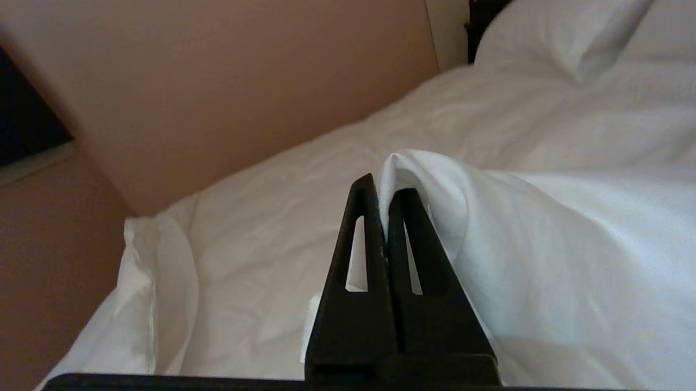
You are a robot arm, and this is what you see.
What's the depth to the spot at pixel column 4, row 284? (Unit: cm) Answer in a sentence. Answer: It's roughly 124 cm from the lens.
